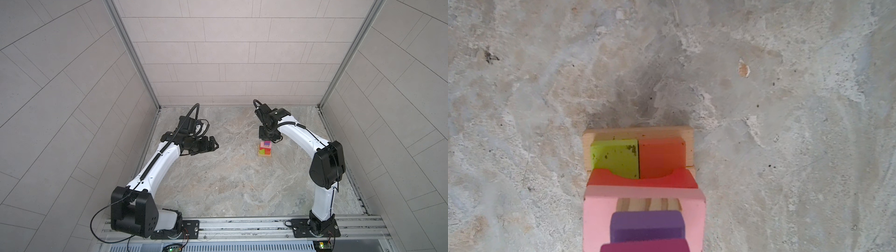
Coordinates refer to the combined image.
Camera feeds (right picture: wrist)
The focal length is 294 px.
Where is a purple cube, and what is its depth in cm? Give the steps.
Position in the image: (647, 225)
Edge pixels: (610, 228), (684, 223)
Apparent span = √((684 - 610)² + (228 - 223)²) = 74 px
True span ≈ 2.9 cm
Depth = focal length · true span / apparent span = 294 · 2.9 / 74 = 11.5 cm
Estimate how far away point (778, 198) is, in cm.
22.6
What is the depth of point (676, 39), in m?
0.204
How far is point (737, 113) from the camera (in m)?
0.214
